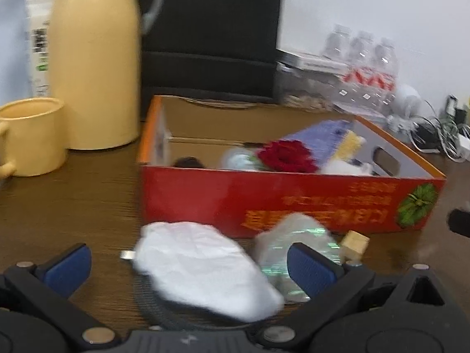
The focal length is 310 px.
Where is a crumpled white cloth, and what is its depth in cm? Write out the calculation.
Pixel: (204, 266)
Endpoints: (134, 248), (274, 287)
Size in pixels = sqrt((274 - 134)^2 + (287 - 248)^2) = 145 px
Physical size ≈ 9.5 cm
Distance = focal length * physical size / size in pixels = 310 * 9.5 / 145 = 20.3 cm
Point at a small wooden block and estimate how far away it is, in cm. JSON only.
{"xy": [357, 245], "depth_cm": 24.7}
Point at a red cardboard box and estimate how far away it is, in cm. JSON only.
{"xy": [291, 200], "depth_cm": 24.9}
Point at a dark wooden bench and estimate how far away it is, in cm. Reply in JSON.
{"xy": [60, 224], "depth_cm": 26.8}
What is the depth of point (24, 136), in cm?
31.9
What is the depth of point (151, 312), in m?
0.163
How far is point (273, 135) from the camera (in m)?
0.463
